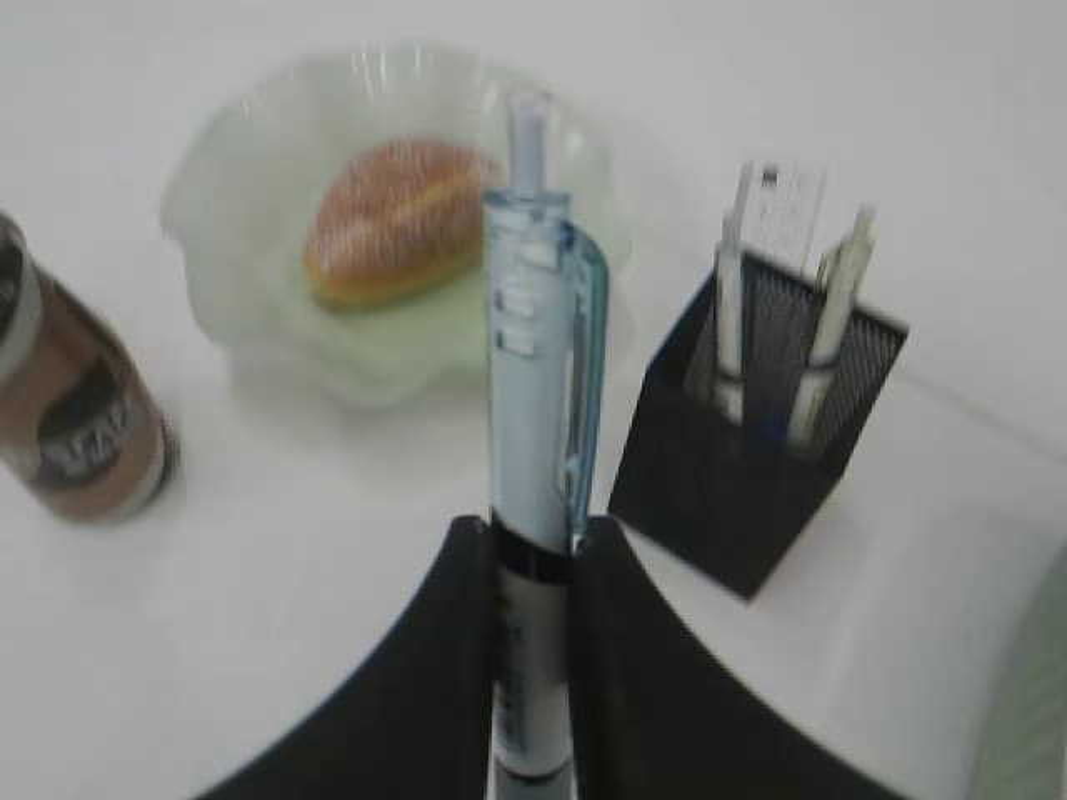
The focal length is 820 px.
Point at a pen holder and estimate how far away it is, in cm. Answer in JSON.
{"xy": [717, 490], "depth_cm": 30.4}
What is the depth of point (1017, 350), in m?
0.43
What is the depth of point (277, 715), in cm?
31.3
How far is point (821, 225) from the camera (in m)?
0.47
